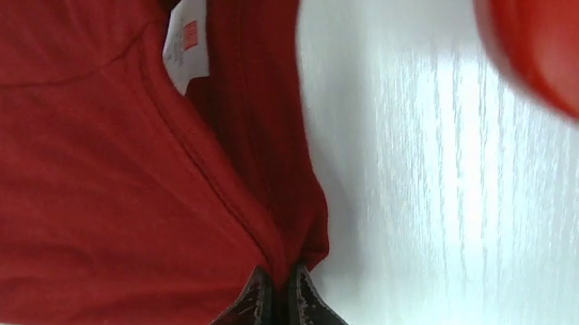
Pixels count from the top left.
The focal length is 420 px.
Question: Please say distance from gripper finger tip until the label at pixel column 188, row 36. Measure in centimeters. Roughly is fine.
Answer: 8

